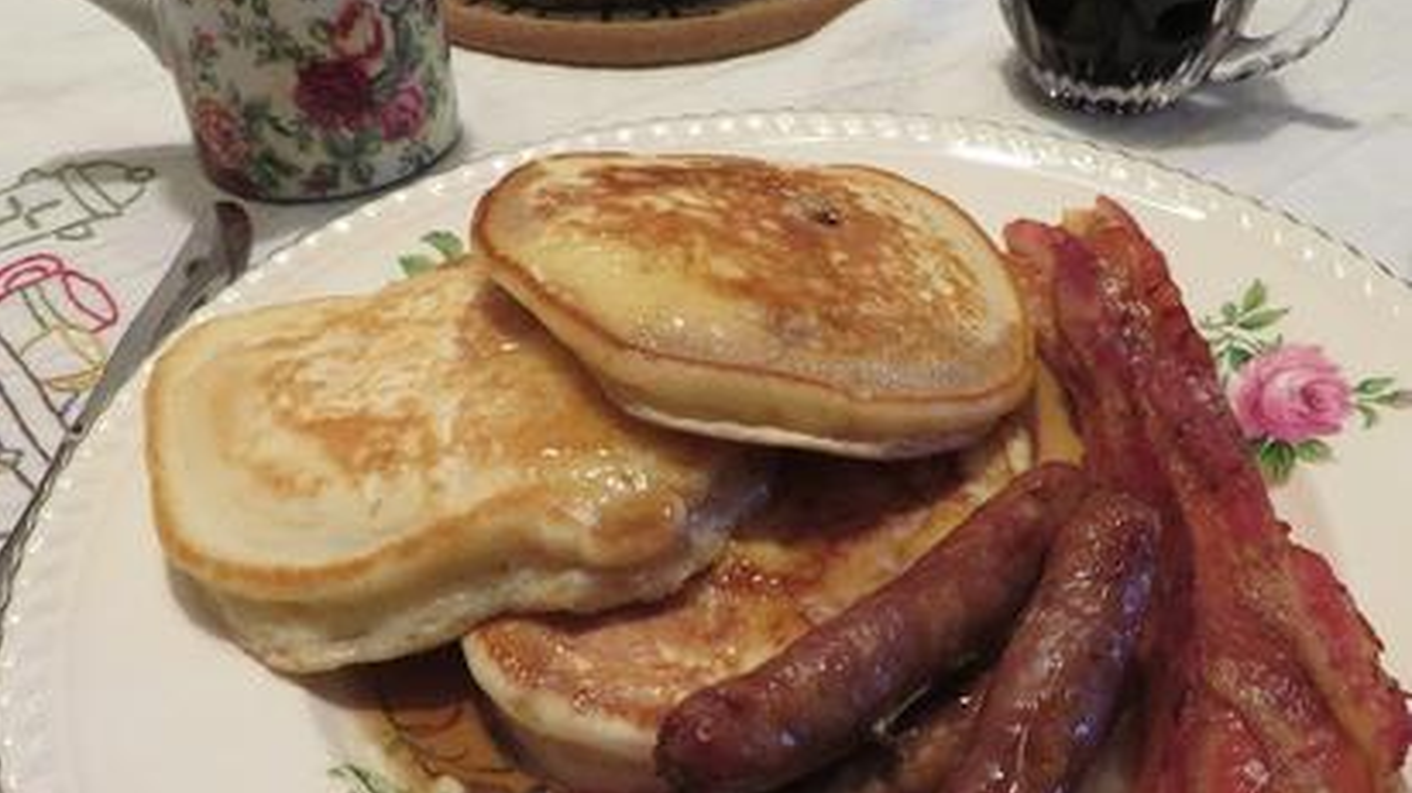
Q1. Does the stack of pancakes have a width larger than 40 cm? Reply YES or NO.
A1. NO

Q2. What's the overall length of the pancake at column 413, row 475? Report lengths in centimetres.
A2. around 10.8 cm

Q3. Depth reading at the wooden coaster? Report lengths in centimetres.
A3. I'd say 59.8 cm.

Q4. How far does the stack of pancakes lie from the point of view of this shot? Report lengths in centimetres.
A4. The camera is 37.7 cm from the stack of pancakes.

